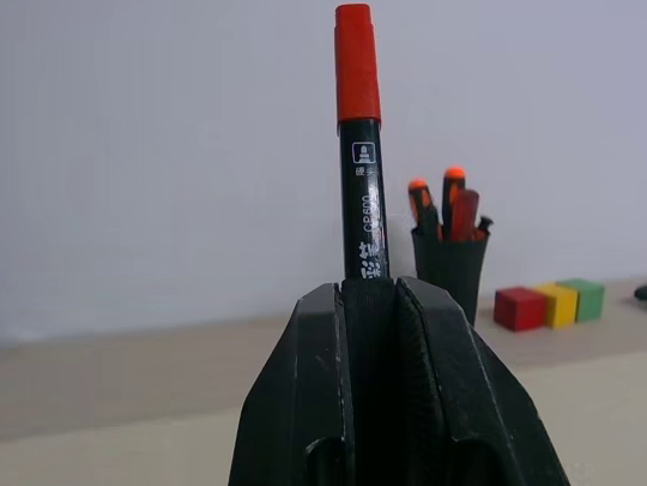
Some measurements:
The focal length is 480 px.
* **camera depth of point (334, 375) (mm):** 64
* **point (378, 130) camera distance (mm):** 112
* **point (463, 340) z distance from camera (mm):** 70
* **more remote of point (245, 408) and point (626, 301):** point (626, 301)
* **depth reading for point (429, 391) (mm):** 64
